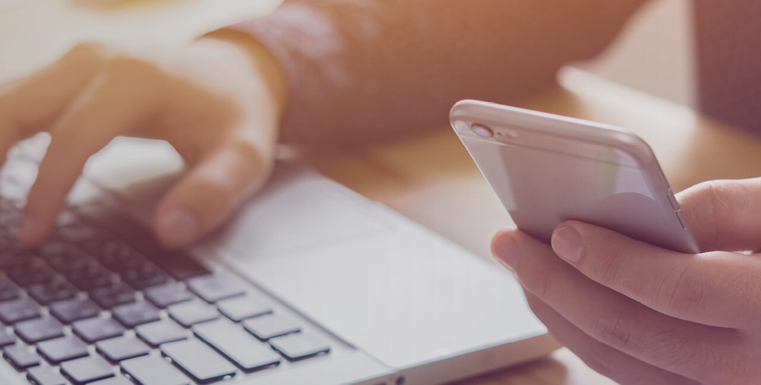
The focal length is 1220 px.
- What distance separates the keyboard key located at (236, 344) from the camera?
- 0.423 m
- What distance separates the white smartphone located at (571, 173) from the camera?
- 0.366 m
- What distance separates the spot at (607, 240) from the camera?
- 0.380 m
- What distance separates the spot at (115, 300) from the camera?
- 0.454 m
